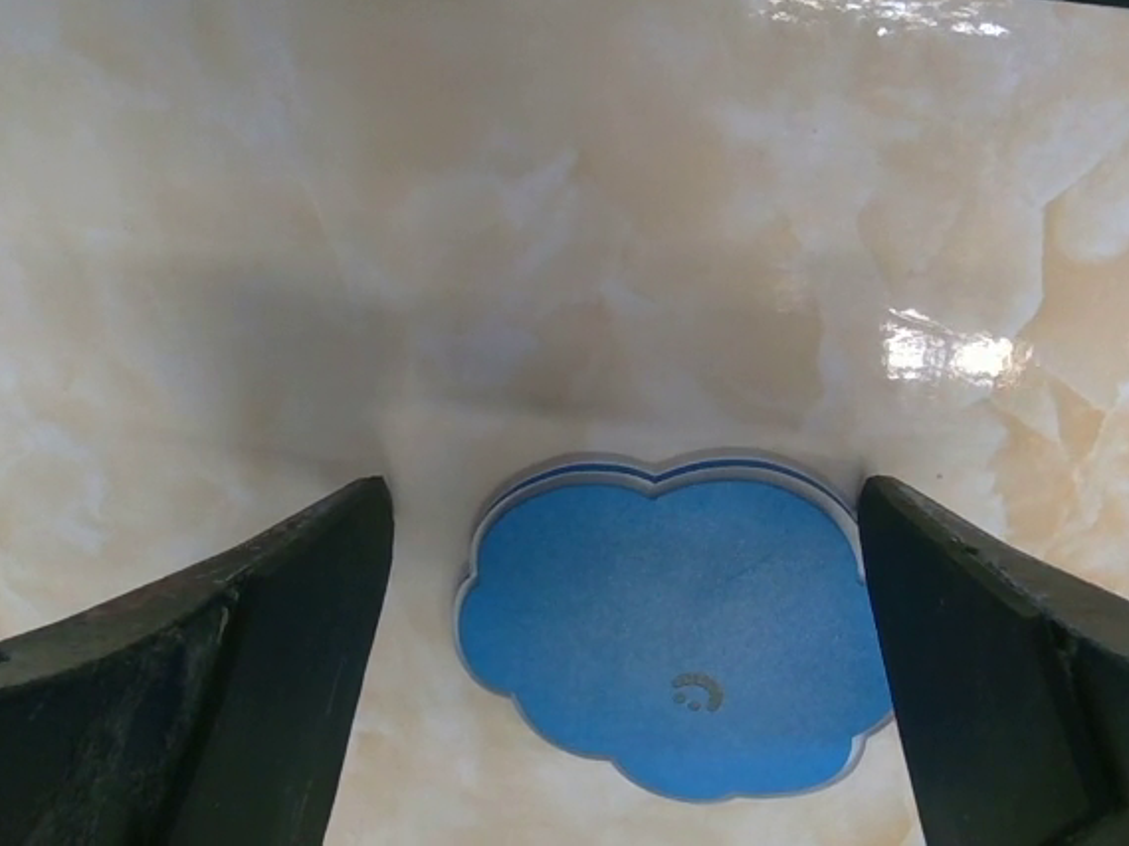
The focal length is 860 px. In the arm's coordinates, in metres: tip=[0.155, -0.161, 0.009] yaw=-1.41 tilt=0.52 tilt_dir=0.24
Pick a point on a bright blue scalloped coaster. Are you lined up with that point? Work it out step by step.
Bright blue scalloped coaster: at (666, 617)
Where the gripper would land: (623, 491)
Gap right in the image ≈ 0.008 m
Gap up in the image ≈ -0.026 m
Image right, in the arm's axes = (cos(yaw), sin(yaw)) = (cos(-1.41), sin(-1.41)) = (0.160, -0.987)
Image up, in the arm's axes = (-sin(yaw), cos(yaw)) = (0.987, 0.160)
Move = gap right × image right + gap up × image up = 0.008 × (0.160, -0.987) + (-0.026) × (0.987, 0.160) = (-0.024, -0.012) m
Target = tip + move = (0.155, -0.161) + (-0.024, -0.012) = (0.131, -0.173) m
Length of the move = √((-0.024)² + (-0.012)²) = 0.027 m
Lined up (within 0.02 m)? 0.027 ≥ 0.02, so no
